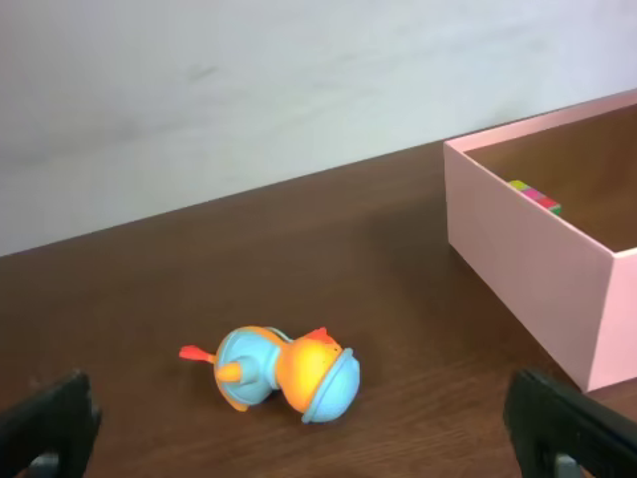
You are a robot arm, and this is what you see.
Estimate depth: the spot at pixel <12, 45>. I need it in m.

The camera is 0.497 metres from the spot at pixel <12, 45>.

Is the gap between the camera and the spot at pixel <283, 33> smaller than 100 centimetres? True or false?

true

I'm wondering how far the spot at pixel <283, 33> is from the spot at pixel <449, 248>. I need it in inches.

Roughly 13.4 inches.

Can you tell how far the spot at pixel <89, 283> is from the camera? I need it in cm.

Around 49.7 centimetres.

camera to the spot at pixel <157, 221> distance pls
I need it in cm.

Roughly 60.8 centimetres.

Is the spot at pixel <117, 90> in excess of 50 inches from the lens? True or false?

false

